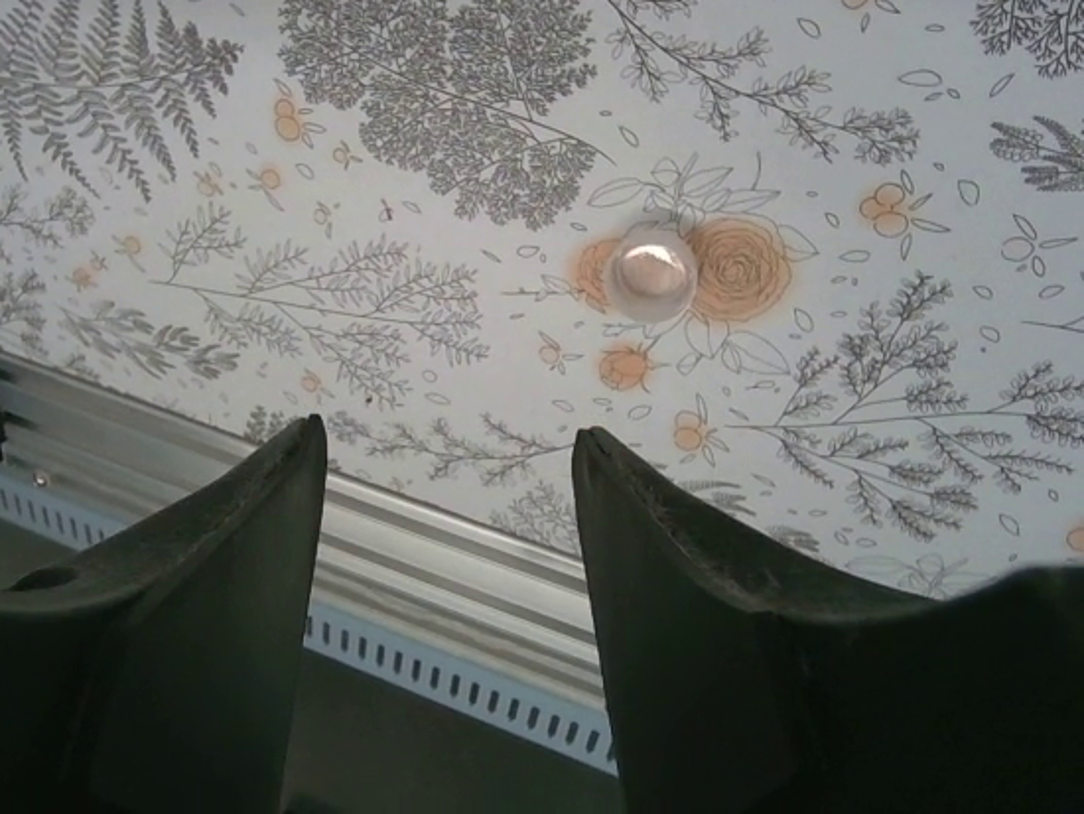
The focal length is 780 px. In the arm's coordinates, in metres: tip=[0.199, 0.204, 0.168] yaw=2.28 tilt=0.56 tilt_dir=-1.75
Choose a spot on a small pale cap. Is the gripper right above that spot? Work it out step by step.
Small pale cap: pixel (653, 272)
Going straight down, the gripper lands at: (612, 220)
Error right in the image: about 0.017 m
Error up in the image: about -0.017 m
Image right, in the arm's axes = (cos(yaw), sin(yaw)) = (cos(2.28), sin(2.28)) = (-0.651, 0.759)
Image up, in the arm's axes = (-sin(yaw), cos(yaw)) = (-0.759, -0.651)
Move = error right * image right + error up * image up = 0.017 * (-0.651, 0.759) + (-0.017) * (-0.759, -0.651) = (0.002, 0.024) m
Goal = tip + move = (0.199, 0.204) + (0.002, 0.024) = (0.201, 0.228) m
Length of the move = sqrt(0.002^2 + 0.024^2) = 0.024 m
Lined up (within 0.02 m)? 0.024 >= 0.02, so no
